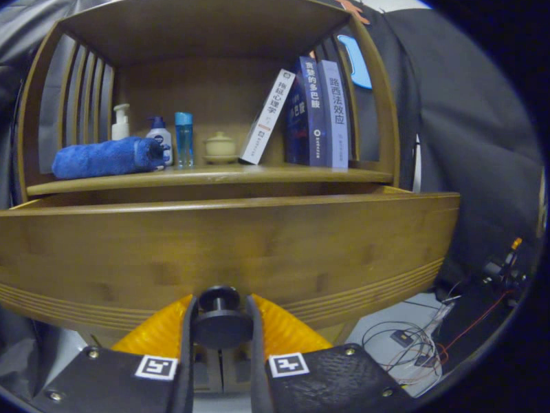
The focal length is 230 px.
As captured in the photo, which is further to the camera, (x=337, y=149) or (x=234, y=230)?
(x=337, y=149)

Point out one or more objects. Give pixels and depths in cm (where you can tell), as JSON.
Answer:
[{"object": "cabinet", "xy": [39, 94]}, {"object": "white book", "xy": [267, 116], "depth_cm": 42.6}, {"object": "rolled blue towel", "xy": [108, 155], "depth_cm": 24.4}, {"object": "drawer", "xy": [211, 252], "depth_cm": 13.4}, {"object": "white pump bottle", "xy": [120, 122], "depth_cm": 40.5}, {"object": "tall clear blue bottle", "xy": [183, 139]}]

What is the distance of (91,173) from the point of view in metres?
0.241

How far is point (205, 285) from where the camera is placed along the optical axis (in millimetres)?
136

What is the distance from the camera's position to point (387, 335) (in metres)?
0.806

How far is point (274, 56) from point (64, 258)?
2.373 feet

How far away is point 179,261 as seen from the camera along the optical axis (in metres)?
0.128

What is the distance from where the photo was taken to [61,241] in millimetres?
99

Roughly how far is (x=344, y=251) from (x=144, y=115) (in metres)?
0.607

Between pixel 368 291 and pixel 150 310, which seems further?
pixel 368 291

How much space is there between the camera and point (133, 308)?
123mm

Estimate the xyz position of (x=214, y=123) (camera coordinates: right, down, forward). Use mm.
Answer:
(-154, -260, 557)

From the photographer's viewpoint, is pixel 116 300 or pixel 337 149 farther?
pixel 337 149

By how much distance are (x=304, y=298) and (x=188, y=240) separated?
10.3 centimetres

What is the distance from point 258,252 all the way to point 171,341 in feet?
0.272

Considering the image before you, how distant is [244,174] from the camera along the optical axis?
0.828ft

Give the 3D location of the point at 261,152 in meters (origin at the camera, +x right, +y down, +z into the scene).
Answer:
(-0.024, -0.124, 0.442)

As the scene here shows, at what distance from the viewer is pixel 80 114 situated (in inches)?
11.35
